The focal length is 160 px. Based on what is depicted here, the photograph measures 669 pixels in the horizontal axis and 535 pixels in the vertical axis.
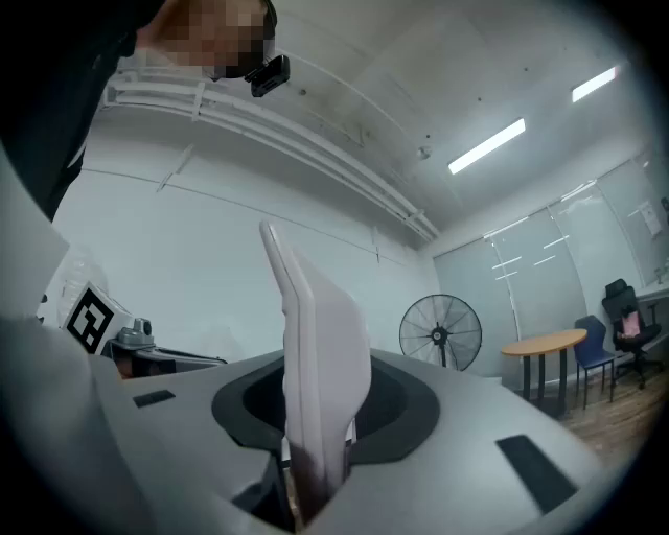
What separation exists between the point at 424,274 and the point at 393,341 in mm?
1598

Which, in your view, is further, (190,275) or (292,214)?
(292,214)

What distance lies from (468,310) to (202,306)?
2114 mm

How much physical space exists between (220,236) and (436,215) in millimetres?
3493

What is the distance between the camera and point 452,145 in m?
1.796

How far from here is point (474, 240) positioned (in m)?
2.132

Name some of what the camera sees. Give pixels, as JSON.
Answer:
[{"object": "calculator", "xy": [315, 346]}]

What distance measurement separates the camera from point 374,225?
2.371m

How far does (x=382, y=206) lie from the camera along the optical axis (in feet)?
6.619

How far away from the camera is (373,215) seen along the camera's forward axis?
244.9 centimetres

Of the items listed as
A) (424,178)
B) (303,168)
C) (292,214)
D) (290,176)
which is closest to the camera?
(292,214)

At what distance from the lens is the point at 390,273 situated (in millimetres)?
2155

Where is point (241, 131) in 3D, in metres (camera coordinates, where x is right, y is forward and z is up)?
(-0.833, 1.045, 1.225)

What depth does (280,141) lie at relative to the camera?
1.201 m

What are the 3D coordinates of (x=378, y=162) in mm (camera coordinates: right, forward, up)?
(615, 1887, 1418)

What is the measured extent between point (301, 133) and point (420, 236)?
281.4 cm

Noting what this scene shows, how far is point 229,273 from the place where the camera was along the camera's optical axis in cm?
101.7

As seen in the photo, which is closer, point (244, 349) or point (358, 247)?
point (244, 349)
